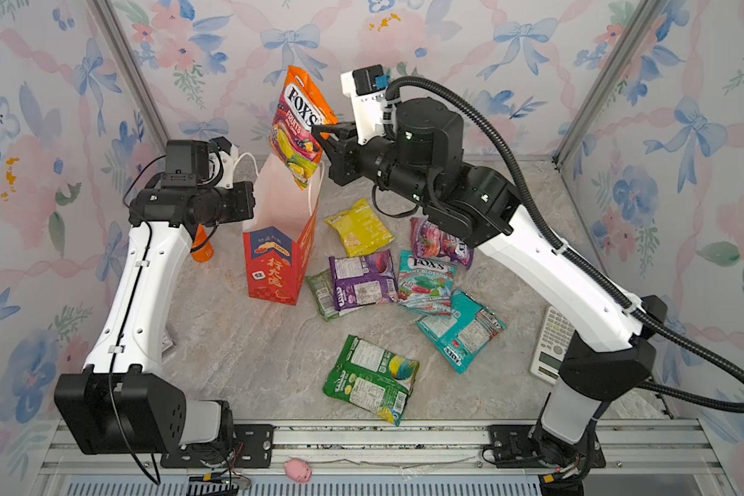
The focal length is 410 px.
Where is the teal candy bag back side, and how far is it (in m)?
(459, 338), 0.857 m
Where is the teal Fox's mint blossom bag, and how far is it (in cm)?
(424, 287), 92.5 cm
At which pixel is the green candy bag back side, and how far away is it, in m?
(378, 381), 0.799 m
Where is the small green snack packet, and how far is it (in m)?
(320, 282), 0.963 m
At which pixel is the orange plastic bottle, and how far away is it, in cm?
(205, 253), 98.7 cm
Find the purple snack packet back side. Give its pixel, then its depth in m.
(364, 280), 0.944 m
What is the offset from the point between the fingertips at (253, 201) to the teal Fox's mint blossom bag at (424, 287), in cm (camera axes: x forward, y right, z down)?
13.4, 35.8, 19.6
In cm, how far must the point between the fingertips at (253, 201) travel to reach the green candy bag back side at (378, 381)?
43.1
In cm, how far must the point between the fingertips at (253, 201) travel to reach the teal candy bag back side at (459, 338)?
51.5
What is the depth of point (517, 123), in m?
1.182
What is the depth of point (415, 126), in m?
0.417
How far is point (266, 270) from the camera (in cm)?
85.2
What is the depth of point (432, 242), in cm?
99.0
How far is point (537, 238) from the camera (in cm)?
43.9
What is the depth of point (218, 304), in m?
0.936
